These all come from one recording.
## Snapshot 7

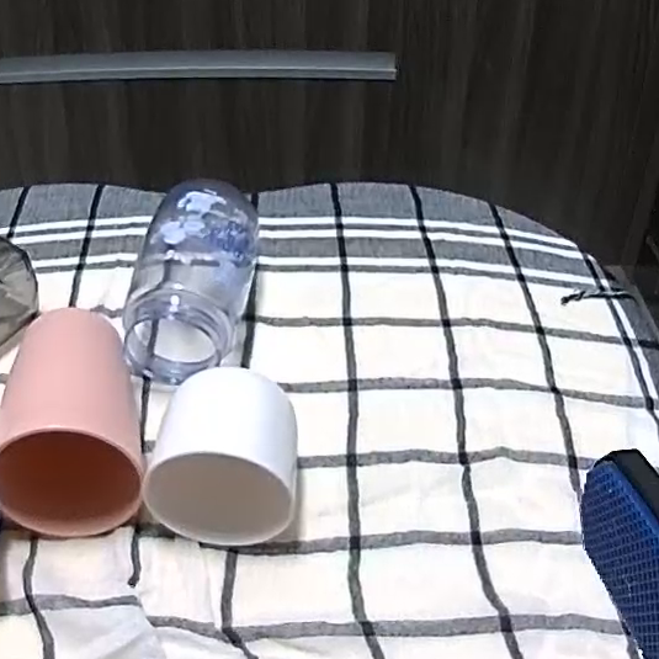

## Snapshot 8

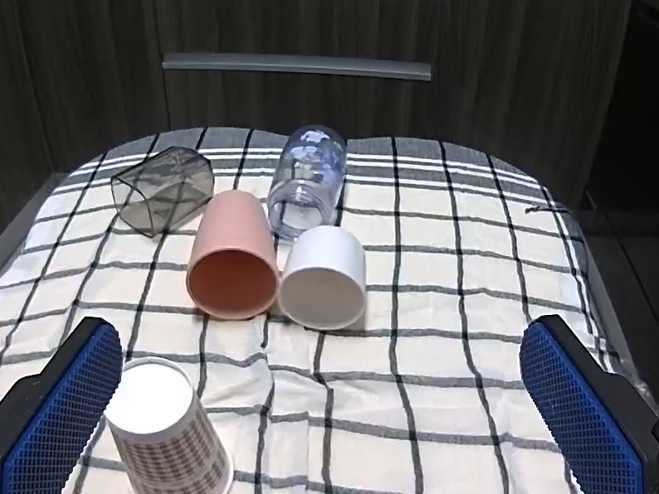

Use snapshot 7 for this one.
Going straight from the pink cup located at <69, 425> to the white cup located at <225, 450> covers 68 millimetres.
